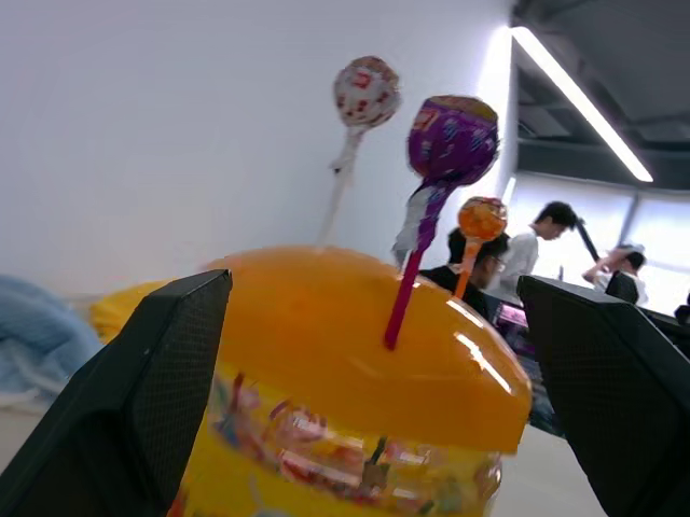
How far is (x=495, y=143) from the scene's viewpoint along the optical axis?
0.12 meters

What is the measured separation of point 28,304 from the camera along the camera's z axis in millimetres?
419

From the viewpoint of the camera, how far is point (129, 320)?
0.230ft

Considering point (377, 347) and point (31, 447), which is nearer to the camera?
point (31, 447)

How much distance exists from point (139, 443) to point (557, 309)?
7.9cm

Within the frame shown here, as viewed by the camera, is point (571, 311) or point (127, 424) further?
point (571, 311)

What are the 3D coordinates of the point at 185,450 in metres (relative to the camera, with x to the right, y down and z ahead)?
(-0.028, 0.034, 0.075)

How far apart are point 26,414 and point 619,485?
44.0cm

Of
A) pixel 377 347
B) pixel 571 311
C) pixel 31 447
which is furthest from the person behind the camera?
pixel 377 347

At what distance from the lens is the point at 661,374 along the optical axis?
61 mm

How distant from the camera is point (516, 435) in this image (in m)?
0.13

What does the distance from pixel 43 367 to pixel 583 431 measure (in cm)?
47.6

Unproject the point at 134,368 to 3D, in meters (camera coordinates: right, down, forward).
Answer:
(-0.030, 0.016, 0.060)

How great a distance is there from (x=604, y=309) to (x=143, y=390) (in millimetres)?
76

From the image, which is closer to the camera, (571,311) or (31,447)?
(31,447)

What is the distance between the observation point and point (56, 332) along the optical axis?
0.43 meters

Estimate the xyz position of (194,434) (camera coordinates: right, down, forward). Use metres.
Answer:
(-0.028, 0.033, 0.079)

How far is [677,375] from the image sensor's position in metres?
0.06

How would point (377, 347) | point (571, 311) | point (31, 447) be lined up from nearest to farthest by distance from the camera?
1. point (31, 447)
2. point (571, 311)
3. point (377, 347)

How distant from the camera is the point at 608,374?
0.227ft

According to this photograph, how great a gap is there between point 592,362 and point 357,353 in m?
0.06

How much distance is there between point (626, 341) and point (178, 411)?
0.243 feet

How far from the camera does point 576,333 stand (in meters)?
0.08
